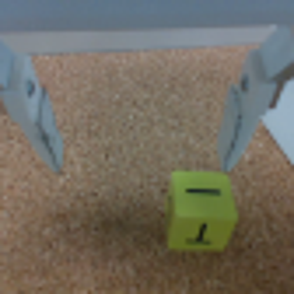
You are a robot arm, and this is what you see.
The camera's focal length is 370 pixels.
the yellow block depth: 202 mm.
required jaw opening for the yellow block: 37 mm.
